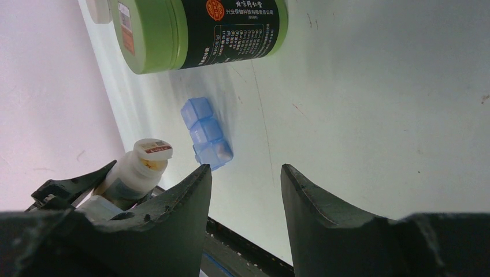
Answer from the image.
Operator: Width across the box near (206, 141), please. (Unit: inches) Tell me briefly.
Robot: In reality, the box near (206, 141) is 1.5 inches wide.
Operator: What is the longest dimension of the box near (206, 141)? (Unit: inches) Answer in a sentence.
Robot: The maximum extent of the box near (206, 141) is roughly 3.4 inches.
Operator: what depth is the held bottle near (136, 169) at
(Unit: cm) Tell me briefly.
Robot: The depth of the held bottle near (136, 169) is 25.8 centimetres.
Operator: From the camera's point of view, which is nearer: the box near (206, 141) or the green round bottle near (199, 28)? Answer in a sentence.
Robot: Out of the box near (206, 141) and the green round bottle near (199, 28), closest to the camera is the green round bottle.
